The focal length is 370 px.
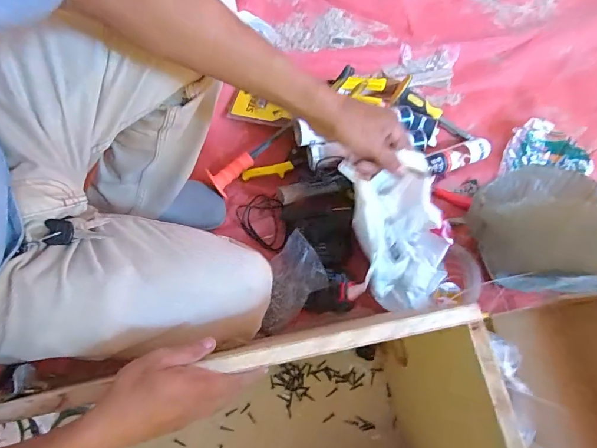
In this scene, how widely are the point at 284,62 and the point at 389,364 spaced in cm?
54.9

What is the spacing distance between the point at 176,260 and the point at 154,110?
19.7 centimetres

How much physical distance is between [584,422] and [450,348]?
0.188 metres

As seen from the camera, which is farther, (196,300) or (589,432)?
(589,432)

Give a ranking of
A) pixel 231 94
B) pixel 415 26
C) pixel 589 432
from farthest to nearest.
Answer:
pixel 415 26, pixel 231 94, pixel 589 432

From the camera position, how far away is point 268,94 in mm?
389

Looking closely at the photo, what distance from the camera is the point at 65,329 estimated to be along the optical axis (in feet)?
1.206

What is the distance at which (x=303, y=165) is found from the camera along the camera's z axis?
0.764 metres

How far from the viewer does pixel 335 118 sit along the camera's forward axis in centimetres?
39.4

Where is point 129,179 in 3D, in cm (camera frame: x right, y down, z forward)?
(-27.2, -7.1, 57.9)

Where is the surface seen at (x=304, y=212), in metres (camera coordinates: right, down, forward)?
(0.011, -0.023, 0.752)

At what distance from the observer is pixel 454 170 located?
31.43 inches

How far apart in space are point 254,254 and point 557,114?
0.771 meters

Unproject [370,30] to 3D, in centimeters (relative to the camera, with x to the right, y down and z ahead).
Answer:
(16.8, -45.9, 90.5)

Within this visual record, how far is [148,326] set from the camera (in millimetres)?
394

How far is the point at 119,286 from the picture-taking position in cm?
38.8

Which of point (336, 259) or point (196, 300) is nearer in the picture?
point (196, 300)

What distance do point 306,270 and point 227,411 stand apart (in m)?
0.284

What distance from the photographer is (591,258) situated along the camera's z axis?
22.00 inches

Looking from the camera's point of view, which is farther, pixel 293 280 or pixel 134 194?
pixel 293 280

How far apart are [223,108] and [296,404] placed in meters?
0.600

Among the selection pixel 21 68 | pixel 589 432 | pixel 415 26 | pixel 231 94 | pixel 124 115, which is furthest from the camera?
pixel 415 26

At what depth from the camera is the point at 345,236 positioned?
28.79 inches
